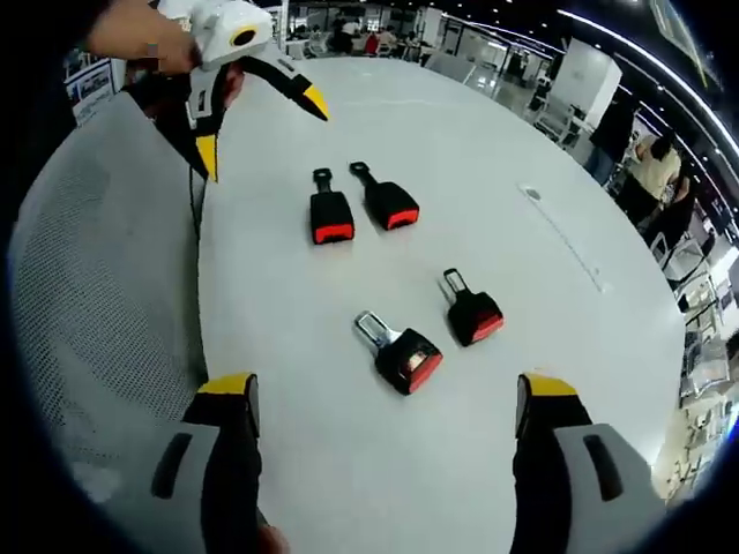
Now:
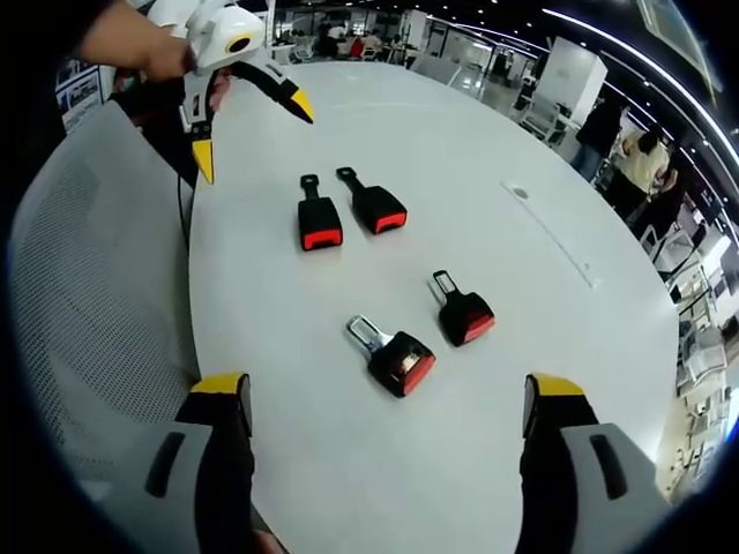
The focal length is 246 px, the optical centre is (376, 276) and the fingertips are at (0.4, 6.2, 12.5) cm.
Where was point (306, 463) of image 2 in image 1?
[312, 455]
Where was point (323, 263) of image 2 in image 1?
[335, 258]
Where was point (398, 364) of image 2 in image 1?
[406, 361]
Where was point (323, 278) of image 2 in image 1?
[334, 273]
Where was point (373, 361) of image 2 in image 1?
[380, 358]
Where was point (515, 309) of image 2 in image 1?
[525, 310]
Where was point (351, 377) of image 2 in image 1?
[358, 374]
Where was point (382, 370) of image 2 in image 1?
[389, 367]
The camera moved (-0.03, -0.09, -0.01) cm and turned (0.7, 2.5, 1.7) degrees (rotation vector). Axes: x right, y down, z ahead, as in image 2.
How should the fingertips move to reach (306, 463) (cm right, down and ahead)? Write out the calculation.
Same point in image 1: (312, 455)
Lens distortion: too large to triangulate
Depth by eye ≈ 16.8 cm
Right of the camera ≈ -6.4 cm
Down from the camera ≈ 16.9 cm
Offset = (right, down, depth) - fingertips = (-6.4, 16.9, 16.8) - (0.4, 6.2, 12.5) = (-6.8, 10.7, 4.3) cm
Would the fingertips close on that exact spot? no
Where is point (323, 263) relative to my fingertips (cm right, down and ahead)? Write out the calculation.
Same point in image 1: (335, 258)
Lens distortion: small
With the camera's turn undone = (335, 258) rotated by (-0.7, -2.5, -1.7) degrees = (323, 262)
Parallax in y = 262 - 263 = -1 px, too small to triangulate
Depth by eye ≈ 29.3 cm
Right of the camera = (x - centre x) × depth / focal length = (323 - 376) × 29.3 / 246 = -6.3 cm
Down from the camera = (y - centre y) × depth / focal length = (263 - 276) × 29.3 / 246 = -1.5 cm
Offset = (right, down, depth) - fingertips = (-6.3, -1.5, 29.3) - (0.4, 6.2, 12.5) = (-6.7, -7.7, 16.8) cm
Would the fingertips close on that exact spot? no
